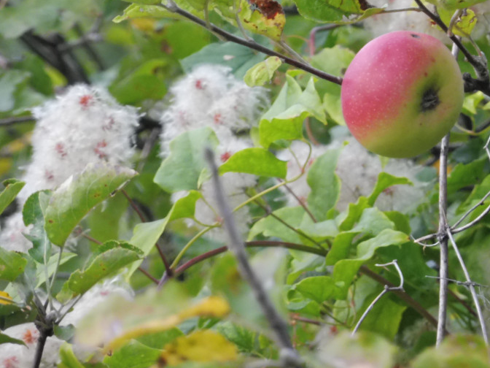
Operator: The spot at pixel 316,264 from the white fluffy seed head near 77,136, distance?
Robot: Close to 172 mm.
Operator: Estimate how far from the lens the tree branch near 254,44 is.
Robot: The tree branch near 254,44 sits about 420 mm away.
Operator: Guess how far the spot at pixel 135,309 is from the lens.
Robot: The depth is 300 mm.
Operator: is the spot at pixel 316,264 more distant from the lens than the apple near 402,93
Reply YES or NO.
Robot: YES.
